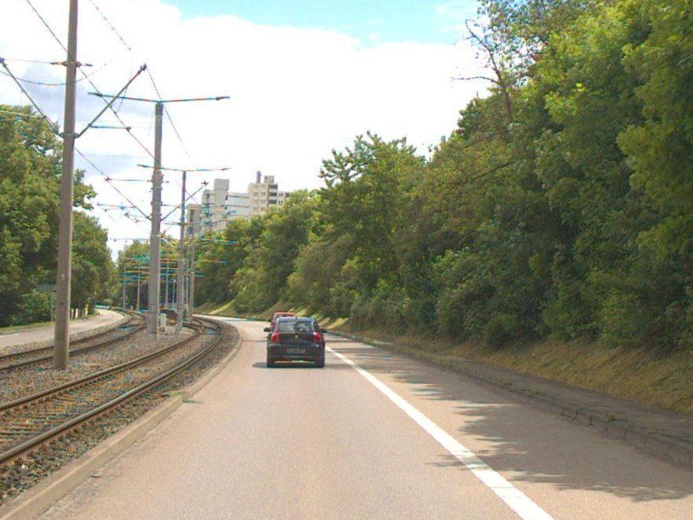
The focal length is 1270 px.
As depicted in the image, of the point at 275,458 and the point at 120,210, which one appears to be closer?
the point at 275,458

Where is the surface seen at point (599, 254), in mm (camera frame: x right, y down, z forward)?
(5964, -107, 29773)

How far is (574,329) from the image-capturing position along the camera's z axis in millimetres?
30913

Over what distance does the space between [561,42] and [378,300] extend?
41.6 metres

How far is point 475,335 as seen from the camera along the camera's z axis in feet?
151

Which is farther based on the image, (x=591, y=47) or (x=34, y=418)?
(x=591, y=47)

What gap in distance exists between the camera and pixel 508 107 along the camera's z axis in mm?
43569

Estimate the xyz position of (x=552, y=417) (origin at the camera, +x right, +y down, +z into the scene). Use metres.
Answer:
(3.31, 2.41, 20.35)

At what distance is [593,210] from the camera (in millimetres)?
27997

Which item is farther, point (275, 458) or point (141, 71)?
point (141, 71)

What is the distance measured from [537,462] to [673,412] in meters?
5.94

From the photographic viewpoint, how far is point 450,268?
47280 millimetres

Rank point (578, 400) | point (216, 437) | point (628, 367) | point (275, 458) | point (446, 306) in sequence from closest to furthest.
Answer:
point (275, 458) < point (216, 437) < point (578, 400) < point (628, 367) < point (446, 306)

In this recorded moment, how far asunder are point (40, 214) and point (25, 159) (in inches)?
140

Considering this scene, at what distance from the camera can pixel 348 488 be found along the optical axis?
445 inches

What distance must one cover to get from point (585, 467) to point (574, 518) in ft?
11.4

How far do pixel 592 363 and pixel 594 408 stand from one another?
873 cm

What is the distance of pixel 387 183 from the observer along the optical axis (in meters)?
70.3

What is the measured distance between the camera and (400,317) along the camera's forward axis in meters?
64.6

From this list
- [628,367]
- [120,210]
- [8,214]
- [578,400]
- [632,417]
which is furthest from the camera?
[8,214]

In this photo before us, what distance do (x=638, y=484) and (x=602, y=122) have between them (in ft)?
55.8

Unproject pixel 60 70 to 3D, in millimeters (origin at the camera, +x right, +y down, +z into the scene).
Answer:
(-7008, -4429, 31347)

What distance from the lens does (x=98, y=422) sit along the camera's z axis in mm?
18479
